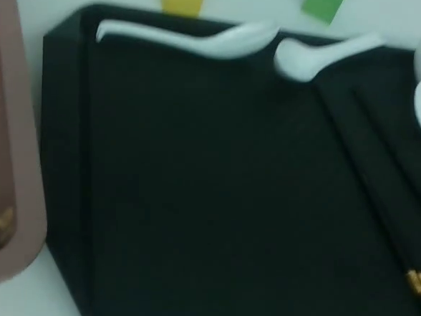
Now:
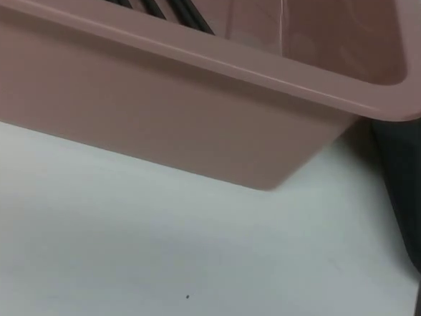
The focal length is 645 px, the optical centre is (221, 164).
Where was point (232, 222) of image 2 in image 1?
out of view
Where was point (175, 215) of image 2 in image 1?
out of view
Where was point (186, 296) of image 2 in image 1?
out of view
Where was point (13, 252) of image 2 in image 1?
out of view
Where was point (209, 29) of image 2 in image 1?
out of view
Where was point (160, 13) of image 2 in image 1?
out of view
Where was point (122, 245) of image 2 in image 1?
out of view
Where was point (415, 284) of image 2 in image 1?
out of view
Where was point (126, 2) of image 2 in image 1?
out of view
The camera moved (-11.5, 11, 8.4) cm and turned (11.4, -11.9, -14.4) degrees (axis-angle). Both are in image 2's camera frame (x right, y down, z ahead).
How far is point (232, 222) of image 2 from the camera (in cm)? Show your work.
In image 1: out of view, so can't triangulate
Depth ~ 27.3 cm
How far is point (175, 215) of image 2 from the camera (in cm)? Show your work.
In image 1: out of view, so can't triangulate
Depth ~ 26.5 cm
